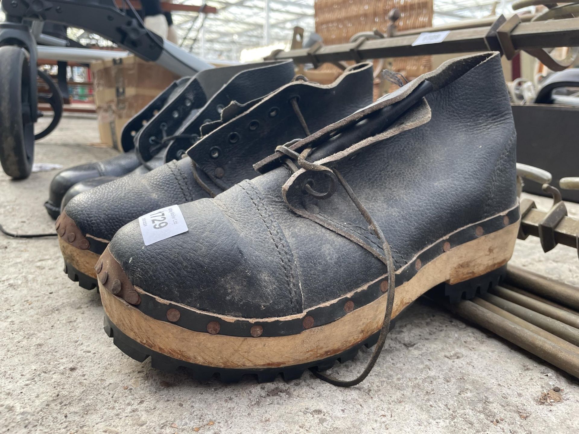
Calculate the distance from pixel (x=115, y=313) to the wooden sole at (x=313, y=337). 12.0cm.
Is the wooden sole at (x=313, y=337) or is the cardboard box the farther one from the camera? The cardboard box.
If I'm looking through this camera, how far away is the toe cap at (x=213, y=262)? 40.0cm.
Which sits in front relative to the camera, pixel (x=115, y=313) or pixel (x=542, y=290)? Pixel (x=115, y=313).
distance camera the black leather boot at (x=327, y=238) 43.0cm.
